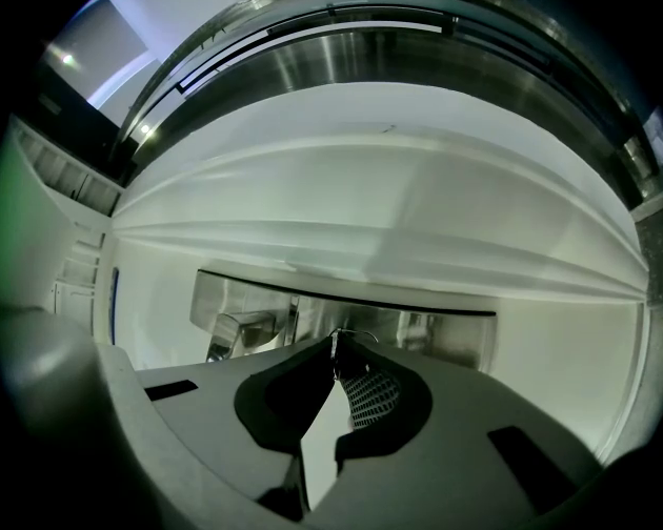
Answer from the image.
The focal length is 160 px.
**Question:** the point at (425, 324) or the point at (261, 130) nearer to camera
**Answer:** The point at (425, 324)

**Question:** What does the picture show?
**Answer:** A fisheye view from a gripper shows a large white molded panel with a shiny metal plate on it, below a curved dark metallic band.

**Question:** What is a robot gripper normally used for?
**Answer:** It is normally used for grasping and moving objects.

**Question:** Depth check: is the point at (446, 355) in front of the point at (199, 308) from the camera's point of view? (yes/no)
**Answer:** Yes

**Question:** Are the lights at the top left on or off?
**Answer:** The lights at the top left are on.

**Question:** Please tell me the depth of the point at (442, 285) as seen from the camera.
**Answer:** 102mm

